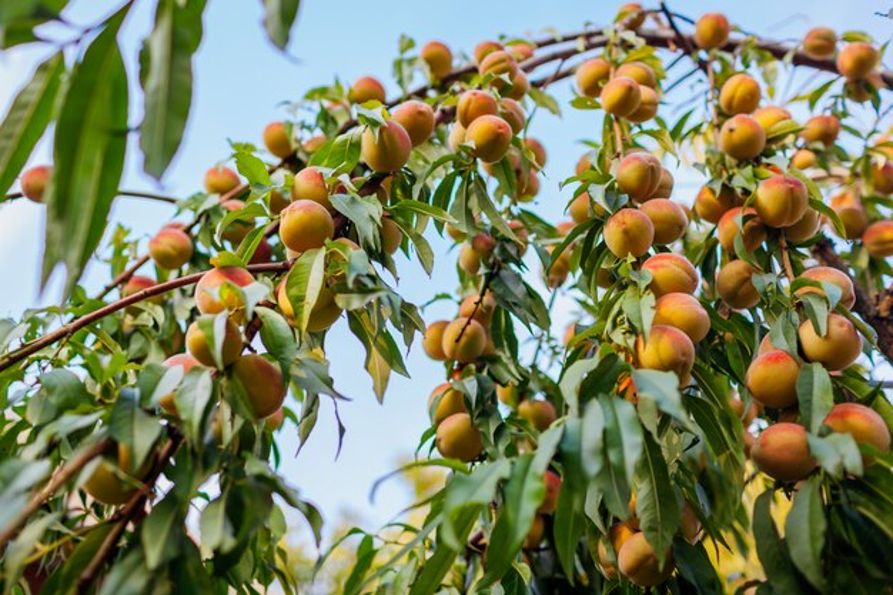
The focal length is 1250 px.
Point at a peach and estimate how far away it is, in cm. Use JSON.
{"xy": [830, 343], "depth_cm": 118.1}
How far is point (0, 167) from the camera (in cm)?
93.7
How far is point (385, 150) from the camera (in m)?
1.337
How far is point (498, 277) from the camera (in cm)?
149.3
